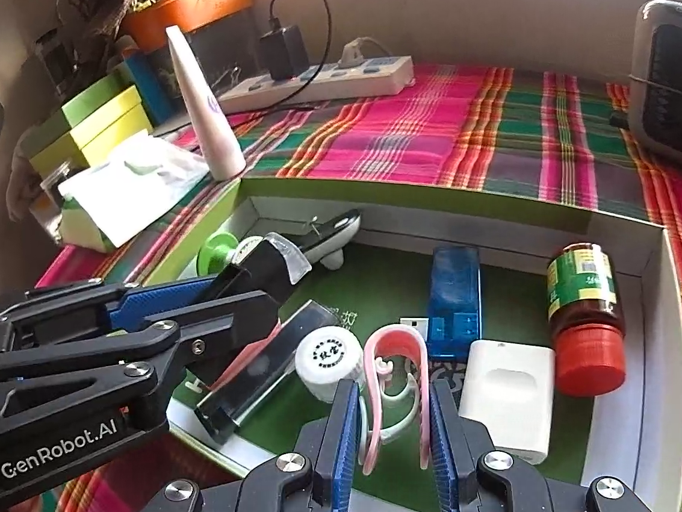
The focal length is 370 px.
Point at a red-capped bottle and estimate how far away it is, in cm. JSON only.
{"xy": [584, 309], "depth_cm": 12.1}
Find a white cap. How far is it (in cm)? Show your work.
Pixel: (330, 355)
Edges: (303, 383), (354, 336)
Apparent span = sqrt((354 - 303)^2 + (383 - 336)^2) = 69 px
Physical span ≈ 2.7 cm
Distance = focal length * physical span / apparent span = 370 * 2.7 / 69 = 14.5 cm
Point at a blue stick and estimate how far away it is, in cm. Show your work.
Pixel: (453, 300)
Edges: (428, 302), (481, 304)
Apparent span = sqrt((481 - 428)^2 + (304 - 302)^2) = 53 px
Physical span ≈ 2.2 cm
Distance = focal length * physical span / apparent span = 370 * 2.2 / 53 = 15.4 cm
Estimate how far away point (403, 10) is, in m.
0.41
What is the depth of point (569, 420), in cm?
12.6
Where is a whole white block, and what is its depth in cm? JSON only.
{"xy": [507, 400], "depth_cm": 11.6}
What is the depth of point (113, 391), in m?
0.06
